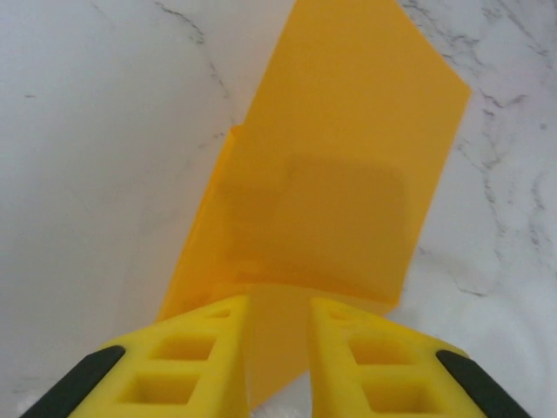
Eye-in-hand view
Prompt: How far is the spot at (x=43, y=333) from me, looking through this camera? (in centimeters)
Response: about 10.2 cm

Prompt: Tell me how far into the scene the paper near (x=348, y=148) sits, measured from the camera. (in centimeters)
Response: about 13.5 cm

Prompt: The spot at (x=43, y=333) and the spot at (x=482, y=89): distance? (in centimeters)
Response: about 20.1 cm

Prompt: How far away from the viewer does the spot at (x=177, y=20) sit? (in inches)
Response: about 4.4 in

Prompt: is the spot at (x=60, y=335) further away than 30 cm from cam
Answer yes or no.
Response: no

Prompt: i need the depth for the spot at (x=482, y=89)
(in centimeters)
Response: about 15.9 cm

